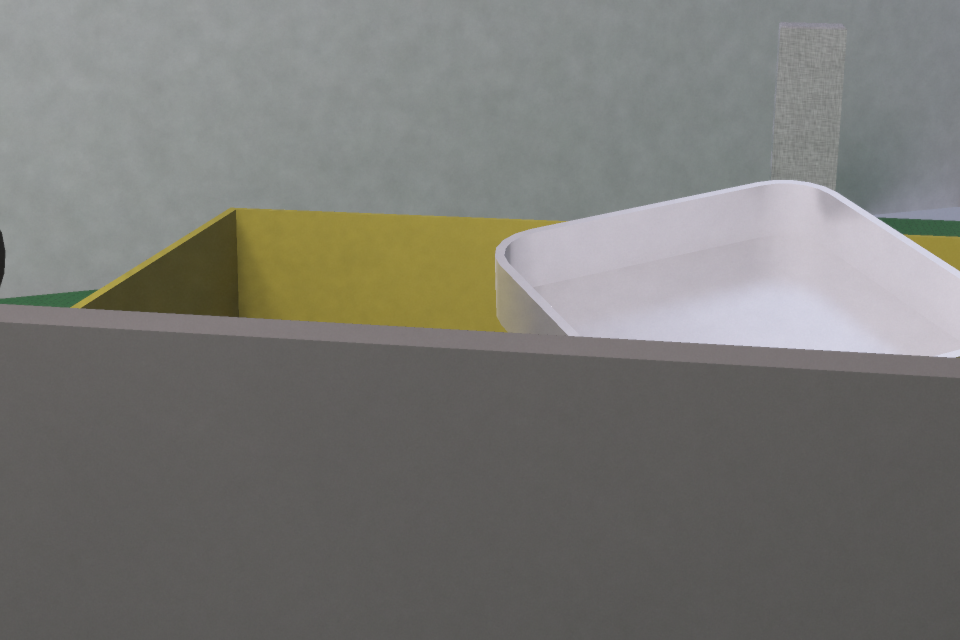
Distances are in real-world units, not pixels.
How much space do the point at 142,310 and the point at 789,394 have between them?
0.583 meters

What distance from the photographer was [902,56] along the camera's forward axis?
209.03 inches

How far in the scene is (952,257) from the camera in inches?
41.26

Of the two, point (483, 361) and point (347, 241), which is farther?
point (347, 241)

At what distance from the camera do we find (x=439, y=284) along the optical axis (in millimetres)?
1103

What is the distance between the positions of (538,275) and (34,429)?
1.675 ft

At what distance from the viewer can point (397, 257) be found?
110.3 cm

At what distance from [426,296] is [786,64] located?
2.518m

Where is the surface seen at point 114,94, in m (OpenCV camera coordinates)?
(-0.973, -0.600, 4.123)

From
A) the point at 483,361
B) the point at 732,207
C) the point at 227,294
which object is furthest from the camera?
the point at 227,294

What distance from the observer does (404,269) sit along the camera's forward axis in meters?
1.104

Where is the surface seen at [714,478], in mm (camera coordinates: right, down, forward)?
(65, 44, 432)

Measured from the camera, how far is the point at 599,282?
3.106 feet

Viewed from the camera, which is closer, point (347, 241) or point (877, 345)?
point (877, 345)

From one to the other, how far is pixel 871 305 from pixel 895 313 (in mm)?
16

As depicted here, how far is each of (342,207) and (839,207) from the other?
3.606 m

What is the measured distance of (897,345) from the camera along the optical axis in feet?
2.850

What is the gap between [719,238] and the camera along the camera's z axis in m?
0.983

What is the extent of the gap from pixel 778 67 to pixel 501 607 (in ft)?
10.321

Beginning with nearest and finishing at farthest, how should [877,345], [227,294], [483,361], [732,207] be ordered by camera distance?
1. [483,361]
2. [877,345]
3. [732,207]
4. [227,294]

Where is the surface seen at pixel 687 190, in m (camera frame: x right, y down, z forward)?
(0.675, -0.421, 5.035)

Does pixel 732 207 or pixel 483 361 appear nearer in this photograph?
pixel 483 361

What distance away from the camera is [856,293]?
0.924 meters
